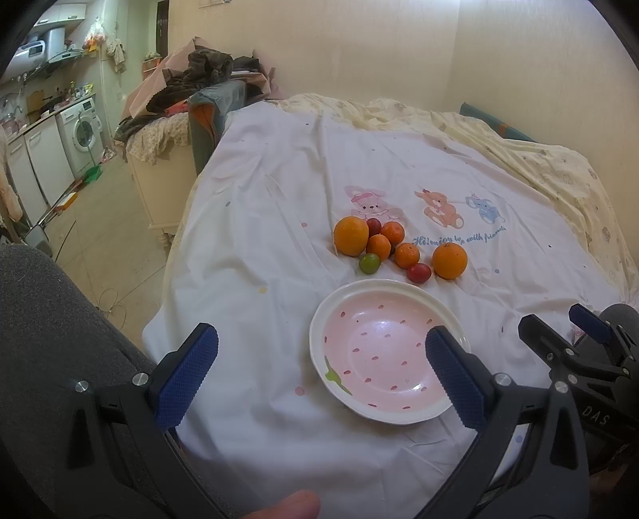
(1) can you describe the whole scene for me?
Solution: a pink plate with a white rim sits on a white cartoon-print sheet, with a small group of orange, red and green fruits just behind it. dark gripper jaws with blue pads reach in from both sides. in the background on the left there's a pile of clothes and a kitchen area with white cabinets and a washing machine.
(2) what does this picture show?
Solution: it shows gripper jaws around a pink plate on a white sheet, with some colourful fruit behind the plate and a kitchen area off to the left.
(3) Does the red fruit near (418,272) lie beyond 0.6 m of the camera? True or false?
Solution: False
(4) What's the distance to the white cartoon-print sheet near (280,224) from the camera position (m)?
Solution: 0.403
(5) The green fruit near (370,264) further away than the pink strawberry-pattern plate near (399,417)? True or false?
Solution: True
(6) So how far away from us is the surface at (346,91) in this picture (m)?
Solution: 1.459
